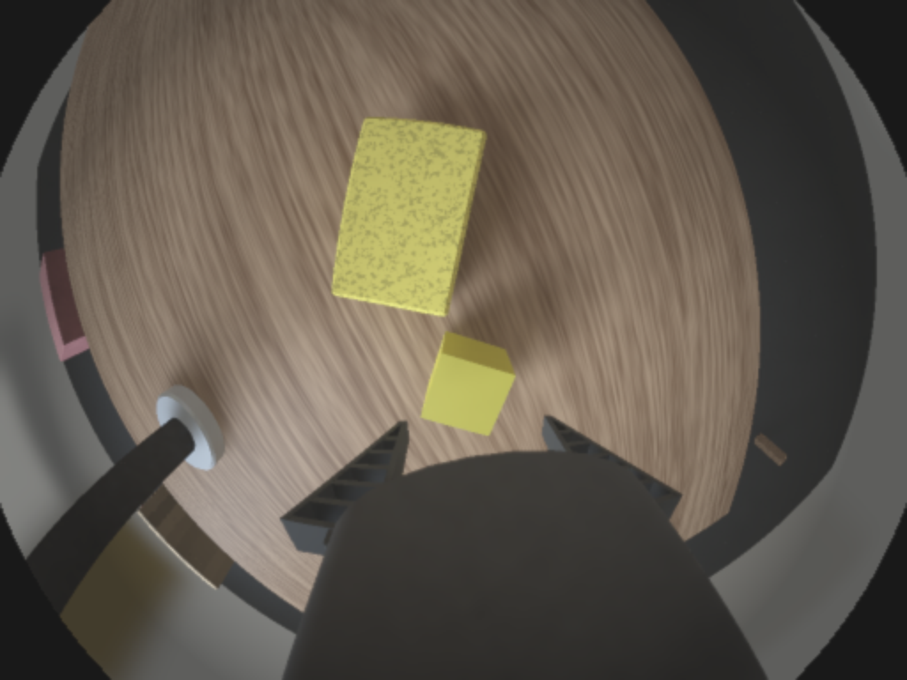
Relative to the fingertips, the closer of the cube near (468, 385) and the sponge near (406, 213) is the cube.
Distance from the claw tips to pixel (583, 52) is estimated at 0.240m.
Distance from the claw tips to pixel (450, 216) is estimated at 0.094m.
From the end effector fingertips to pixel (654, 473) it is 0.212m.
